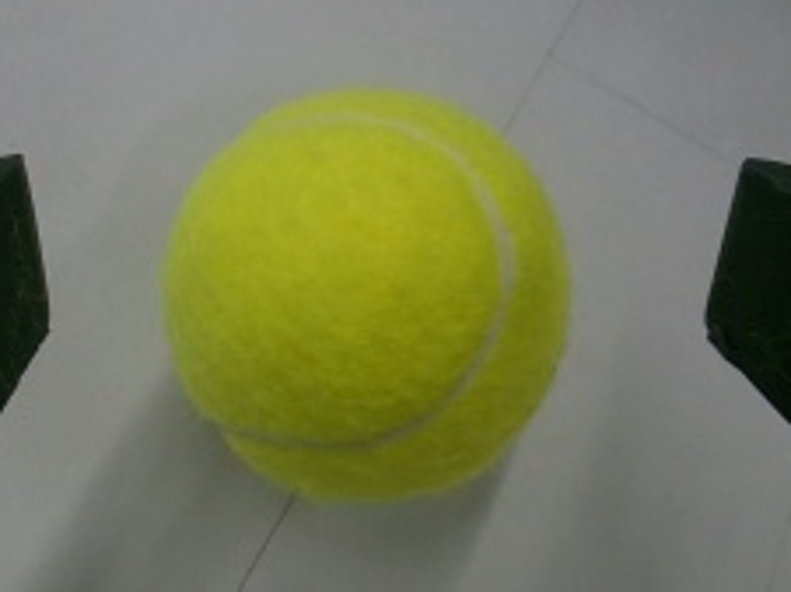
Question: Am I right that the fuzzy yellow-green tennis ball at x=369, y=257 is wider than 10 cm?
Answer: no

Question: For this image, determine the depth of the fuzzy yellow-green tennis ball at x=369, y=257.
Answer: 97 mm.

